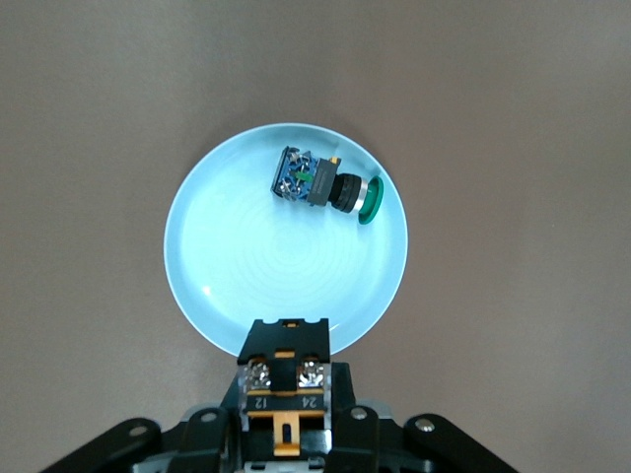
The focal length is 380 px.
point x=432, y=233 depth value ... 33.1 cm
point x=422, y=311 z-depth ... 34.2 cm
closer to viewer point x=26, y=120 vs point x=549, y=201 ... point x=26, y=120
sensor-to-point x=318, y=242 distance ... 30.6 cm
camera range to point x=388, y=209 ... 30.3 cm
